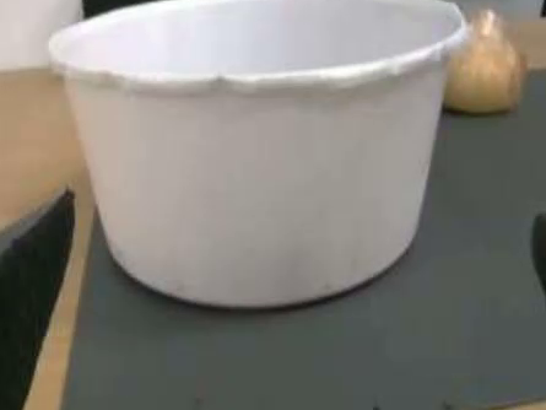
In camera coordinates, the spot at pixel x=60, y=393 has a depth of 9.9 inches.
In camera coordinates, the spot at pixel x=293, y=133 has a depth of 9.6 inches.
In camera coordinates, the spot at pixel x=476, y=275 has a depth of 12.1 inches.
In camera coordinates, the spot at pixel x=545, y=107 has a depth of 20.5 inches.
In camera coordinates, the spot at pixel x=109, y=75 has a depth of 9.6 inches.
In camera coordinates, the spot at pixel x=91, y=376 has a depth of 10.0 inches.
